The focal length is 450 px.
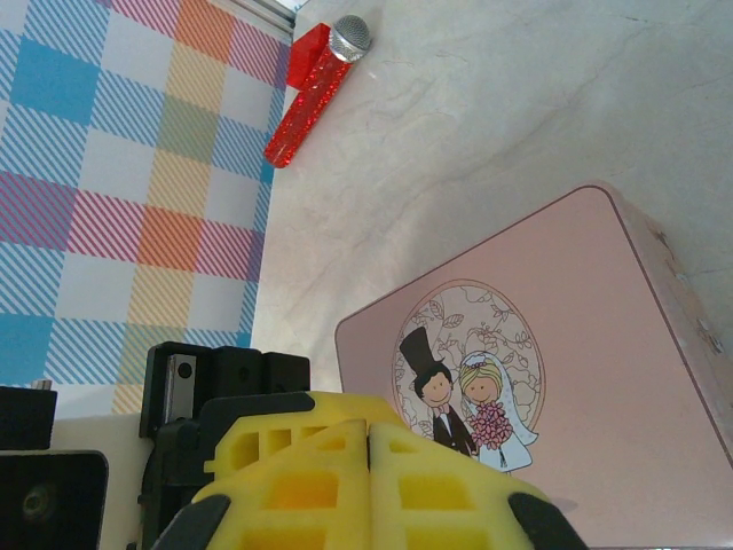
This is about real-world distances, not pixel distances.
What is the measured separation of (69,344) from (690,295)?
674 millimetres

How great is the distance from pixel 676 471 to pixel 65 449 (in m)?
0.23

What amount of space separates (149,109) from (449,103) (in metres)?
0.46

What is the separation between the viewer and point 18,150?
56.2 cm

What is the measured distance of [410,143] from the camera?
481mm

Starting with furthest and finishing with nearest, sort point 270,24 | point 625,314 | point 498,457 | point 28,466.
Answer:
point 270,24 > point 498,457 > point 625,314 > point 28,466

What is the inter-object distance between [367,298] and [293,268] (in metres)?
0.17

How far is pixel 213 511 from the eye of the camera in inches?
2.37

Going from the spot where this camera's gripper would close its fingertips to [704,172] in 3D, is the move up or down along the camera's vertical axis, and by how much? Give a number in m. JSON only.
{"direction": "up", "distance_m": 0.099}

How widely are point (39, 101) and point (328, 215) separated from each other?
0.40 metres

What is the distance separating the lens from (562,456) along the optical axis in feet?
0.76

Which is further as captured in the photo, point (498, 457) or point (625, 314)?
point (498, 457)

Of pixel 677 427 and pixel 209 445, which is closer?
pixel 209 445

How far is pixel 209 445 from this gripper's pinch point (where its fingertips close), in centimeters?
6.9

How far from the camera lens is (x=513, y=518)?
58mm

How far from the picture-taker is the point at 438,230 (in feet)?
1.42

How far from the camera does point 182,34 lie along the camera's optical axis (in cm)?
69.5

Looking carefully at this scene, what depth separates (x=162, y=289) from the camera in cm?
67.1

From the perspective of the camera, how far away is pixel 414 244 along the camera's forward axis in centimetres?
45.4

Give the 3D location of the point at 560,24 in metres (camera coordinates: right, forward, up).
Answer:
(0.163, 0.365, 0.206)

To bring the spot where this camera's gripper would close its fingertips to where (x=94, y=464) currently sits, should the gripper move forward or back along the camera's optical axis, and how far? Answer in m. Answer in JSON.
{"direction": "forward", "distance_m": 0.037}

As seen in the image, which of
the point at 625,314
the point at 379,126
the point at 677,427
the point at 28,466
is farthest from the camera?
the point at 379,126

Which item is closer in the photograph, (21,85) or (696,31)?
(696,31)

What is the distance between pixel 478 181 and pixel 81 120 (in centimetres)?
54.1

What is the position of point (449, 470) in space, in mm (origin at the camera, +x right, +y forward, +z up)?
(14, 71, -31)

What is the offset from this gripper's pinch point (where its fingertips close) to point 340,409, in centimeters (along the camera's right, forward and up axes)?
(-0.7, 3.8, -0.4)

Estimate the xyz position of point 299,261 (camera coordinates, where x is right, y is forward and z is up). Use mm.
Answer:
(-84, 612, 20)
